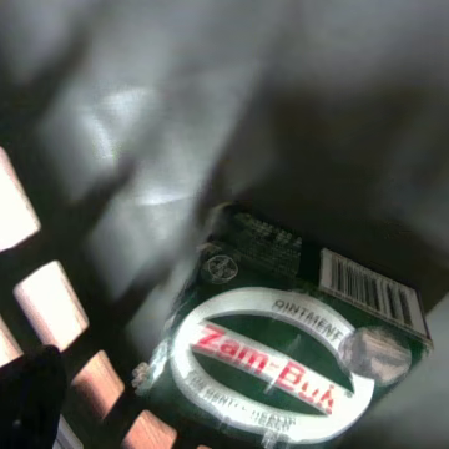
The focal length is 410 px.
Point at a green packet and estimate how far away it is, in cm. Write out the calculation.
Location: (297, 334)
Endpoints: (179, 299), (382, 394)
Size in the image = √((382 − 179)² + (394 − 299)²) = 224 px
True size ≈ 5.9 cm
Distance from the camera = focal length × true size / size in the image = 410 × 5.9 / 224 = 10.8 cm
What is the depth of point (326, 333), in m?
0.101
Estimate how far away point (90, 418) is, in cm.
12.6
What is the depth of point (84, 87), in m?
0.110
